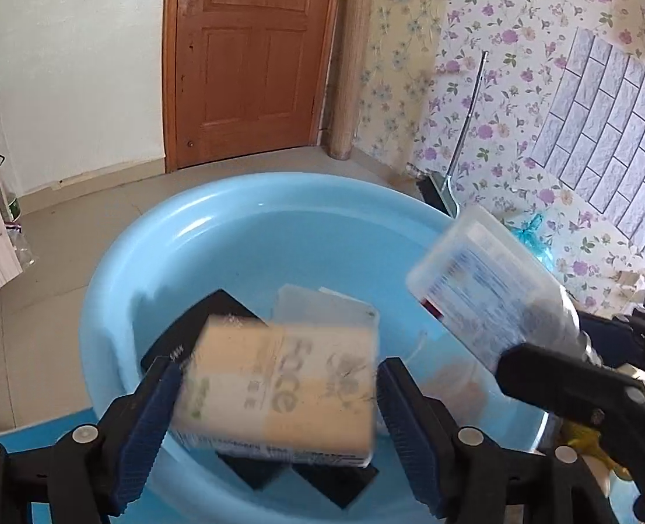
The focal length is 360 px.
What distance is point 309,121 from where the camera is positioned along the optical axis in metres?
1.879

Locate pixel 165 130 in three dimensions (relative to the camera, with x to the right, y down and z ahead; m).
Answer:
(-0.669, -0.581, 1.379)

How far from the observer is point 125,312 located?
0.158 meters

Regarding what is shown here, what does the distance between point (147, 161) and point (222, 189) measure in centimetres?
140.4

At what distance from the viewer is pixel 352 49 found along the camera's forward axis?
1.572 m

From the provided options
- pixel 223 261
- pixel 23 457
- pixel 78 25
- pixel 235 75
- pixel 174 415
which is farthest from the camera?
pixel 235 75

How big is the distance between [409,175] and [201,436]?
1.717 m

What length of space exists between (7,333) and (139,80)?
1.061 meters

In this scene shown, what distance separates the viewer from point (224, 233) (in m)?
0.240

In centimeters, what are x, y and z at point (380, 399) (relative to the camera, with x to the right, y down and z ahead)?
(1.9, 4.3, 10.7)

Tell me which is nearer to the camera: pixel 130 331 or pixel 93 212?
pixel 130 331

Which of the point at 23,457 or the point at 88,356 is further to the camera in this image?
the point at 88,356

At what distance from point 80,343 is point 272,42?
1687mm

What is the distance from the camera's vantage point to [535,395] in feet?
0.307

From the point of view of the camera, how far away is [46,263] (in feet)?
3.128

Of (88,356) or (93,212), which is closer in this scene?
(88,356)

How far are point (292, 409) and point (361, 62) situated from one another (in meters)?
1.859

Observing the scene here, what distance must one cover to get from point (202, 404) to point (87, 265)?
1.146 m

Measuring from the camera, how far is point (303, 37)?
4.985ft

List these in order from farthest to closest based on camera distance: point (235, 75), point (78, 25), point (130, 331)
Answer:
point (235, 75) → point (78, 25) → point (130, 331)

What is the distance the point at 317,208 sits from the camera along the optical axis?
277mm

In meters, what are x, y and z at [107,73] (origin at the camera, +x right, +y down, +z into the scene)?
(-0.798, -0.739, 1.056)

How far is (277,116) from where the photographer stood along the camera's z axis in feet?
5.667
